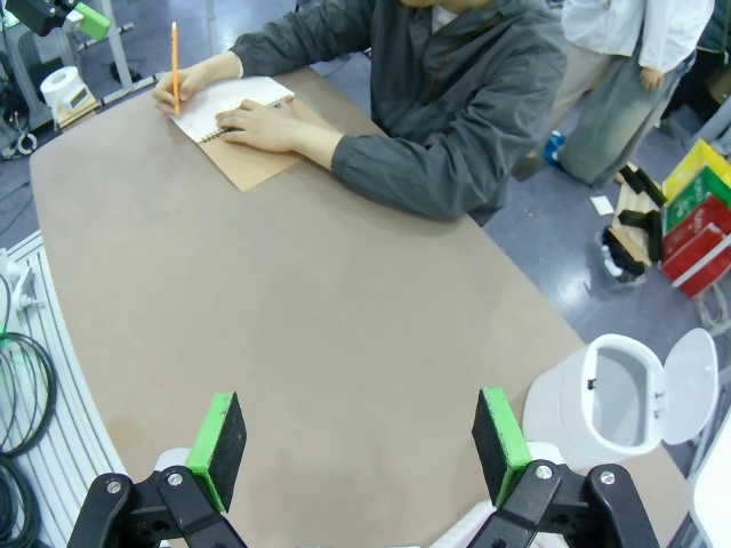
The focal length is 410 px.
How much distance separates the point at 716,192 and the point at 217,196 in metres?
2.503

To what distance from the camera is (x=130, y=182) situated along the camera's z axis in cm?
58.3

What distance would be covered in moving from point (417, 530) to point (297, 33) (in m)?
0.846

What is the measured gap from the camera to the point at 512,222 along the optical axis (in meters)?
1.843

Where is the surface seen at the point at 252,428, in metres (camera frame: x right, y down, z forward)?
(-0.128, 0.164, 0.440)

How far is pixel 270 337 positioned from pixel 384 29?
1.910ft

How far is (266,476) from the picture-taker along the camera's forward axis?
0.416 meters

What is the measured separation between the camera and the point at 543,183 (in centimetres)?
201.3

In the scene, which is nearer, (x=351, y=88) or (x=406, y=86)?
(x=406, y=86)

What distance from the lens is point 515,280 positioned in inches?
22.88

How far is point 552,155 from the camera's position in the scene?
206.9 centimetres

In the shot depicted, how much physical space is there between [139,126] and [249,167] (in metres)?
0.257

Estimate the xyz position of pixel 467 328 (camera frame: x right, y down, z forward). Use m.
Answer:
(0.135, 0.058, 0.535)

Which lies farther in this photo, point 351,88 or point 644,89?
point 351,88

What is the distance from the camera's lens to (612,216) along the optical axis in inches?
77.76

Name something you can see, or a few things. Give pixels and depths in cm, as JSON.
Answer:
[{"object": "white bin", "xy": [565, 411], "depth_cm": 38.7}]

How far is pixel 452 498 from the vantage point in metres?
0.427

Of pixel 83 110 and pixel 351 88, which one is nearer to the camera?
pixel 83 110
